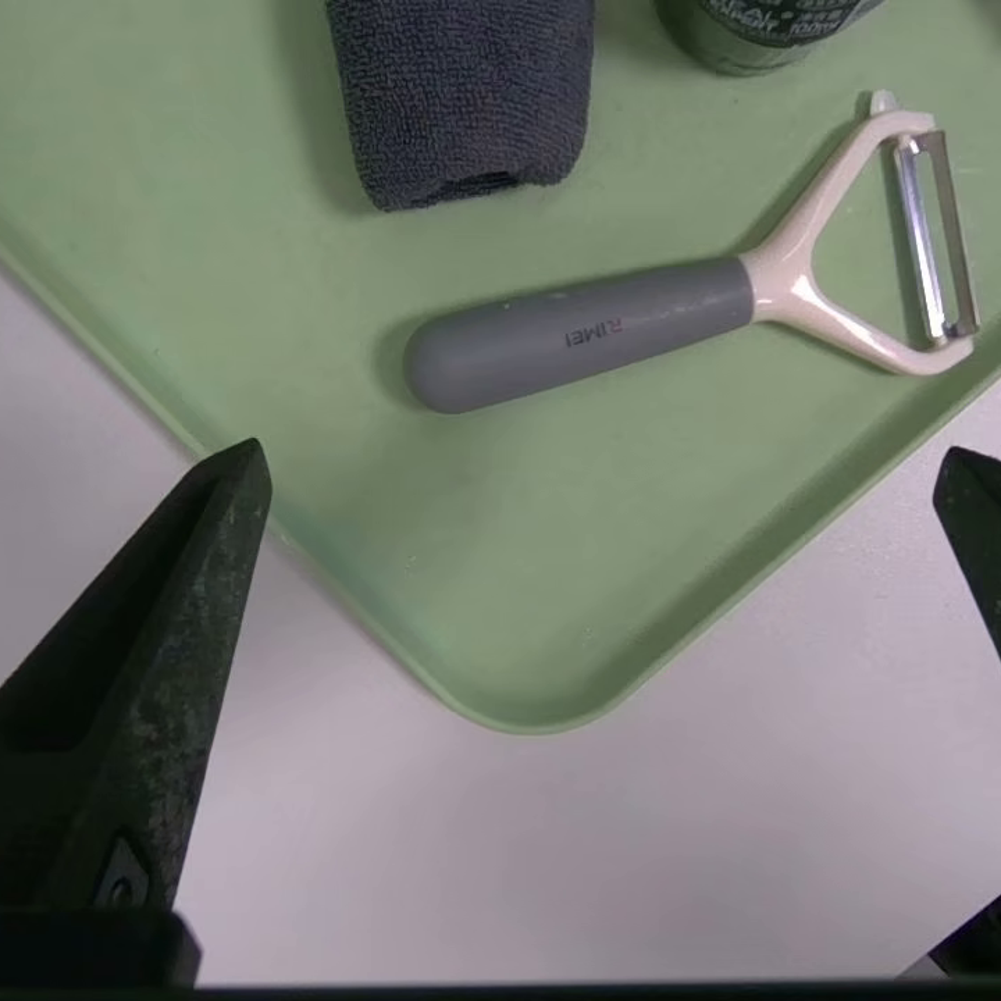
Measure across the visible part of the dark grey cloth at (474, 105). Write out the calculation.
Real size ≈ 5.2 cm
Edge pixels: (345, 105), (587, 105)
Size in the image = 587 - 345 = 242 px
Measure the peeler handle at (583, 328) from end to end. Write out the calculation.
Real size ≈ 8.5 cm
Edge pixels: (406, 377), (749, 283)
Size in the image = √((749 - 406)² + (377 - 283)²) = 356 px
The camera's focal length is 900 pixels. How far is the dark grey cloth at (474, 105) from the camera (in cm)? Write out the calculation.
Depth = focal length · real size / size in the image = 900 · 5.2 / 242 = 19.3 cm
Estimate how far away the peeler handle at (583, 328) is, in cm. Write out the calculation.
Depth = focal length · real size / size in the image = 900 · 8.5 / 356 = 21.5 cm
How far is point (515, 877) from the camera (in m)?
0.262
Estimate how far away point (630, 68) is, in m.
0.218
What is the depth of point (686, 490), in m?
0.241
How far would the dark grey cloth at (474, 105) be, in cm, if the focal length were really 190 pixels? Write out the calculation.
Depth = focal length · real size / size in the image = 190 · 5.2 / 242 = 4.1 cm
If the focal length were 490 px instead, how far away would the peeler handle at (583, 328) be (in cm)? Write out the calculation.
Depth = focal length · real size / size in the image = 490 · 8.5 / 356 = 11.7 cm
